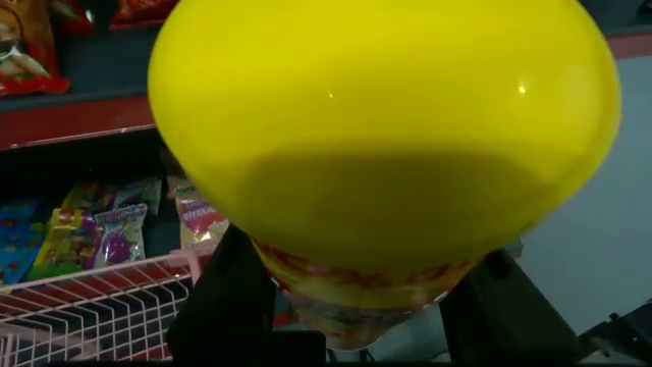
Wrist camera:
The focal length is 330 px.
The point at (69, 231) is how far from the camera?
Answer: It's 71.4 centimeters away.
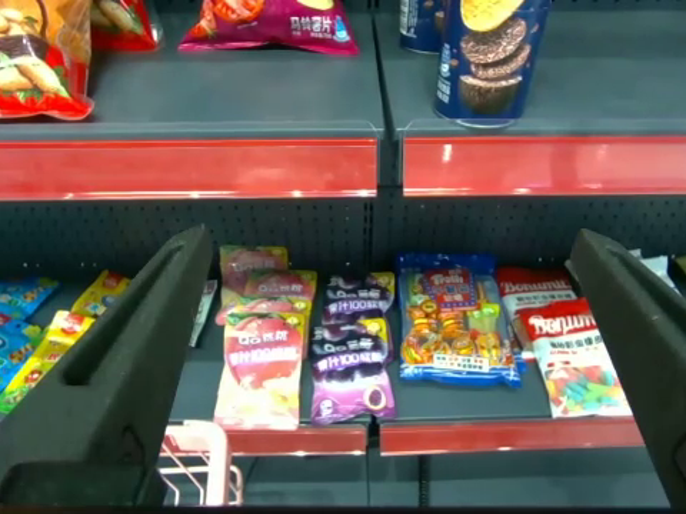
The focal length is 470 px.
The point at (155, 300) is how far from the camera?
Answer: It's 9.6 centimeters away.
